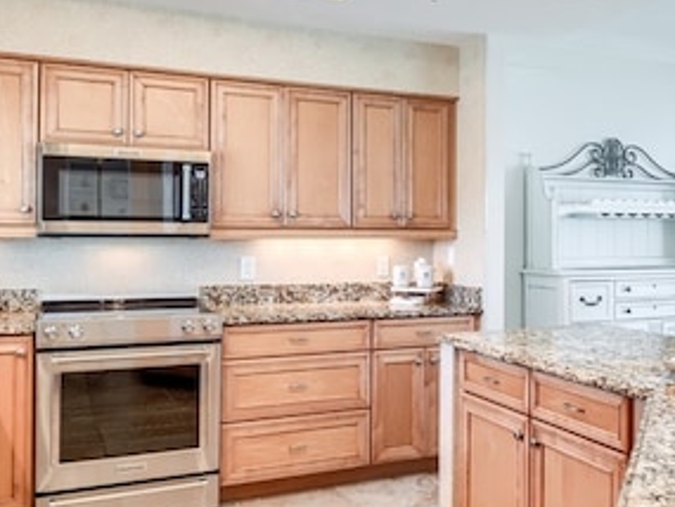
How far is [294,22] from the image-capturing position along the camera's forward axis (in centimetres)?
429

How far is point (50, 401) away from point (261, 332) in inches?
37.9

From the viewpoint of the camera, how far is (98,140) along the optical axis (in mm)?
4043

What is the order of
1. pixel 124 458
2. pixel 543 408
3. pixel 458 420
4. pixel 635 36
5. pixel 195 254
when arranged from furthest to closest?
pixel 635 36
pixel 195 254
pixel 124 458
pixel 458 420
pixel 543 408

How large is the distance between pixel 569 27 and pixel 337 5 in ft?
4.27

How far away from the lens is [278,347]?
3981mm

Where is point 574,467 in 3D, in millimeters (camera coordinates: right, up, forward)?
(731, -656, 2307)

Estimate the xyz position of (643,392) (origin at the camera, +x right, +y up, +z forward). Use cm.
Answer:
(83, -37, 201)

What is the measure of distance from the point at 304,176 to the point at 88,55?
48.2 inches

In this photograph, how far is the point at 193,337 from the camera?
378 cm

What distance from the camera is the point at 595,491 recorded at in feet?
7.25

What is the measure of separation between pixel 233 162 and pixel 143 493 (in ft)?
5.59

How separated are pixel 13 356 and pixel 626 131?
435 cm

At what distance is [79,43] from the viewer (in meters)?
4.01

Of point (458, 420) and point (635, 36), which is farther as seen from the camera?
point (635, 36)

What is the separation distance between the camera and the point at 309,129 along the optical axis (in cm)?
440

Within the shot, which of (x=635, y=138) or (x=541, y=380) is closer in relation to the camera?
(x=541, y=380)

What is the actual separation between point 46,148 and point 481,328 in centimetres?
241

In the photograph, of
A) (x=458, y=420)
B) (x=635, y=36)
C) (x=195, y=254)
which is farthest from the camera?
(x=635, y=36)

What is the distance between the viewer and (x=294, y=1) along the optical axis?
3910 mm

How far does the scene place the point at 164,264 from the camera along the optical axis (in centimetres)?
443

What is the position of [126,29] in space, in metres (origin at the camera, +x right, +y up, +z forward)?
(-1.03, 1.13, 4.09)

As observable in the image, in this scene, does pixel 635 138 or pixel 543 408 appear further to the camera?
pixel 635 138
